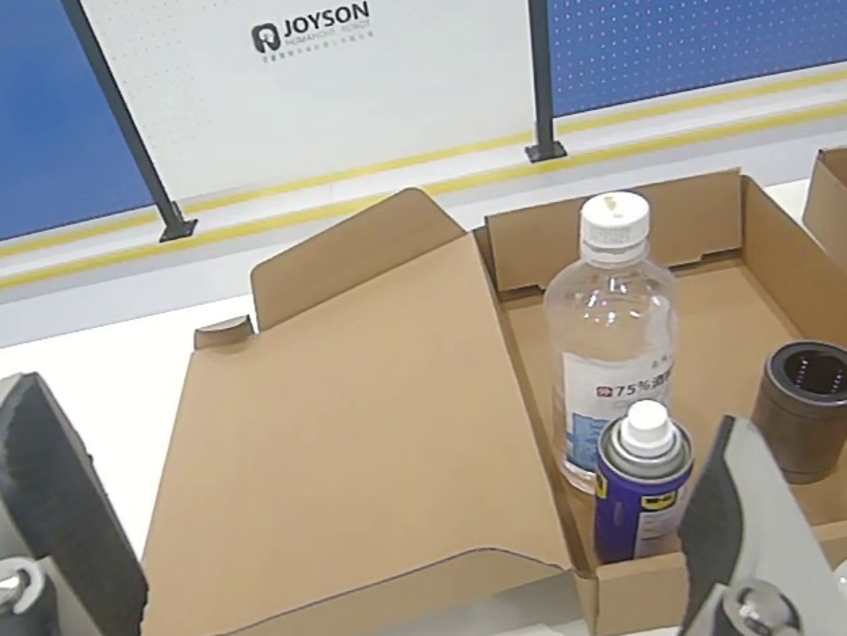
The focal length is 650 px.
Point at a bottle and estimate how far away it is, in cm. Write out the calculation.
Pixel: (607, 308)
Opposite edges: (554, 345), (675, 336)
Apparent size = √((675 − 554)² + (345 − 336)²) = 121 px
True size ≈ 5.9 cm
Depth = focal length × true size ÷ apparent size = 650 × 5.9 ÷ 121 = 31.7 cm
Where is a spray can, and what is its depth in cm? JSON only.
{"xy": [644, 452], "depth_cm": 29.3}
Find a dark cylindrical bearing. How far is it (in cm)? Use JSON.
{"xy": [812, 392], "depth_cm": 35.7}
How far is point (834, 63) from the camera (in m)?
2.27
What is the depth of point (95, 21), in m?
2.09
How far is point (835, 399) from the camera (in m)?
0.33
